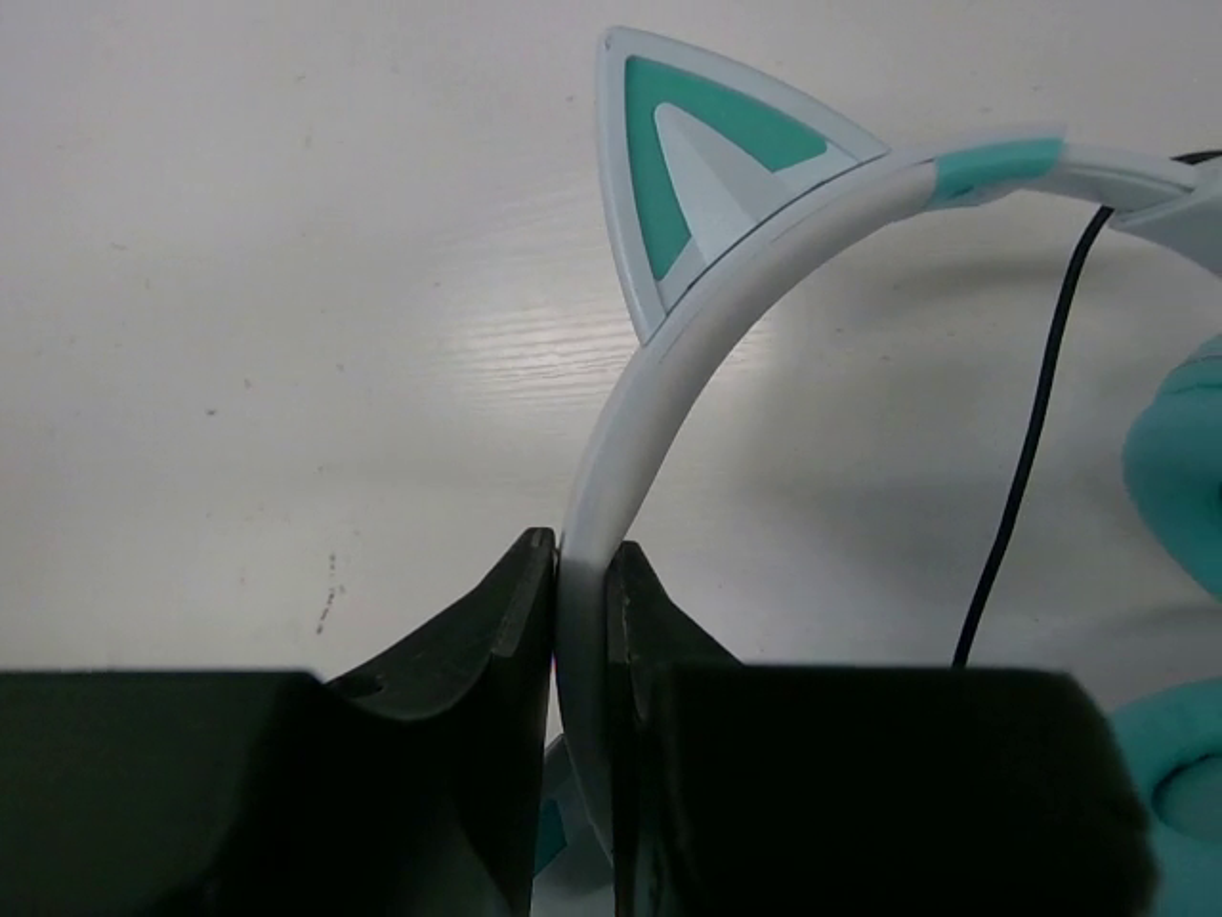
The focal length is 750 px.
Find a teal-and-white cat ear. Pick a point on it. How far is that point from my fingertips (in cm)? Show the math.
Where the fingertips would meet: at (580, 549), depth ≈ 14.9 cm
Teal-and-white cat ear: at (711, 144), depth ≈ 12.9 cm
Forward = object depth − fingertip depth = 12.9 − 14.9 = -2.0 cm
Right of the fingertips ≈ 2.3 cm
Down from the fingertips ≈ -7.2 cm
Distance = √(forward² + right² + down²) = √((-2.0)² + 2.3² + (-7.2)²) = 7.8 cm
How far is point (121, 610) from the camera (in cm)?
38.1
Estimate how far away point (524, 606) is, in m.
0.106
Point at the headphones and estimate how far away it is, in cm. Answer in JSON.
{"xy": [739, 182], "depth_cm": 12.9}
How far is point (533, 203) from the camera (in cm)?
29.5
